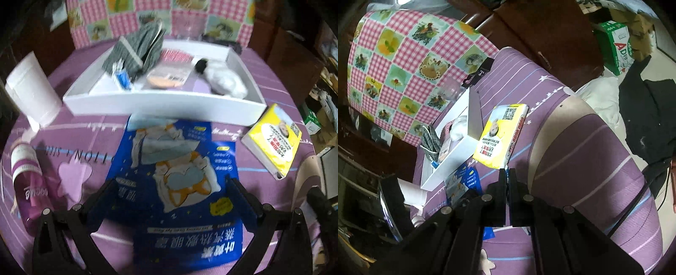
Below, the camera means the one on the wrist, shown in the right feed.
1. Longest visible extent of the tissue pack at (x=500, y=135)?
9.8 centimeters
2. In terms of depth, which comes first from the camera: the tissue pack at (x=500, y=135) or the packets at (x=462, y=182)?
the tissue pack
